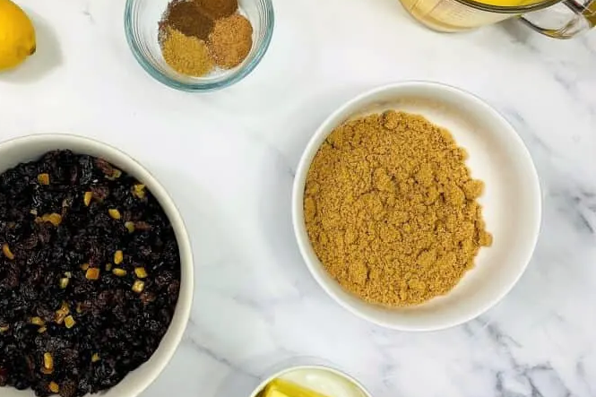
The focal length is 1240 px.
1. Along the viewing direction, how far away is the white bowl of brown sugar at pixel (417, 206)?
About 77.9 cm.
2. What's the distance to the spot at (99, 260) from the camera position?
About 74.7 cm.
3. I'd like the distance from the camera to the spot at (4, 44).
It's roughly 76.3 cm from the lens.
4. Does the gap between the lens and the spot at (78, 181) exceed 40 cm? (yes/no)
Yes.
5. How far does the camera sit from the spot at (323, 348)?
Approximately 80.5 cm.
